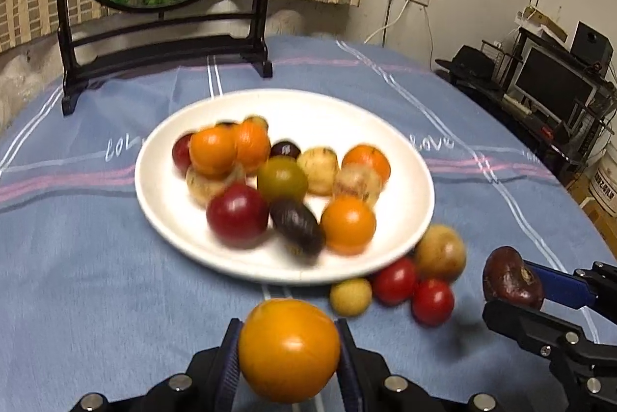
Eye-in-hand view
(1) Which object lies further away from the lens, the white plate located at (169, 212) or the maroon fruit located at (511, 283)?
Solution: the white plate
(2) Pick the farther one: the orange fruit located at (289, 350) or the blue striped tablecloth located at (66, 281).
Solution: the blue striped tablecloth
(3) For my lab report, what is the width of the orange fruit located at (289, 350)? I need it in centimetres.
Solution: approximately 3.5 cm
